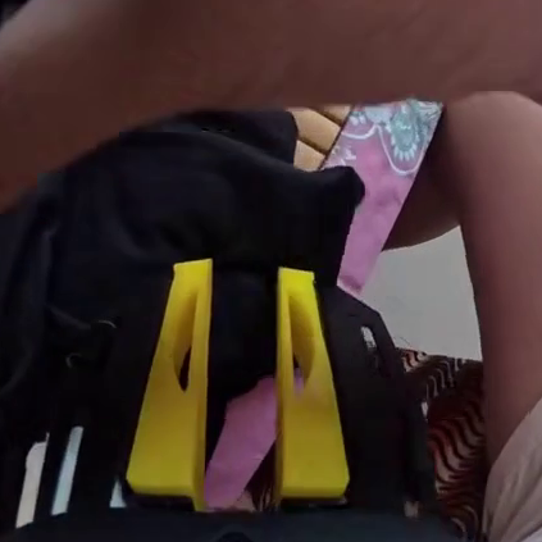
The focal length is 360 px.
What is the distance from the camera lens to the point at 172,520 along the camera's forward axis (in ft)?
0.159

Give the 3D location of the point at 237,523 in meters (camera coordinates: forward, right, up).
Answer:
(0.049, -0.005, -0.040)

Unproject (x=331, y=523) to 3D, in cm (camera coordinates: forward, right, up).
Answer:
(5.0, 1.0, -4.1)

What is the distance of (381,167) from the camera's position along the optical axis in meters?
0.296

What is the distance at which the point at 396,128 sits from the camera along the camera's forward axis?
30.1 centimetres

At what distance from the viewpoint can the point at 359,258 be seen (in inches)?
11.29

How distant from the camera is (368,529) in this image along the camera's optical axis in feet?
0.161

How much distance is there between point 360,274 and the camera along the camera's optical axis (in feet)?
0.935

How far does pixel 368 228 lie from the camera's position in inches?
11.56

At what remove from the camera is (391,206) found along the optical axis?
306mm

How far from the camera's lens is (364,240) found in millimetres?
291
